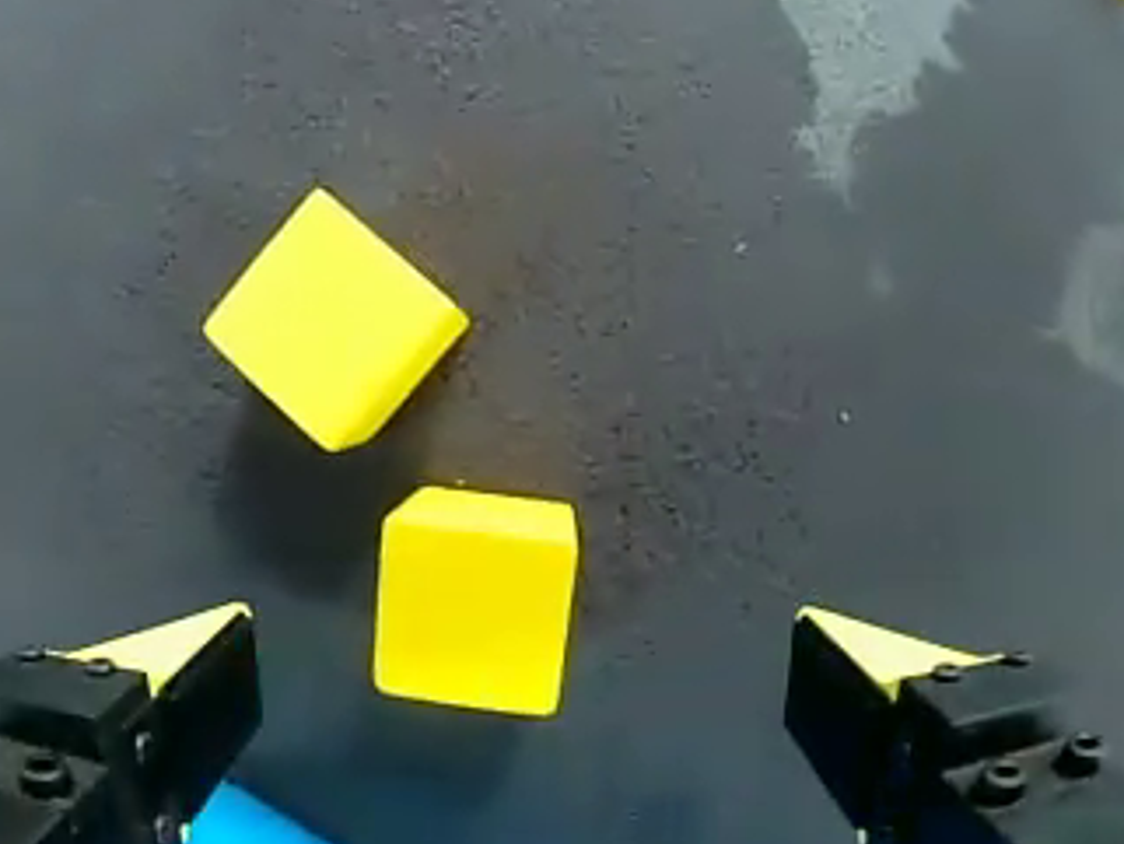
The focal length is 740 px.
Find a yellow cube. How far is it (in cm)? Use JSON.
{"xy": [334, 327], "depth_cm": 11.2}
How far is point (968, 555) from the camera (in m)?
0.134
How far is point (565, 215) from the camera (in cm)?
14.0
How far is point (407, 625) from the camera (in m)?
0.109
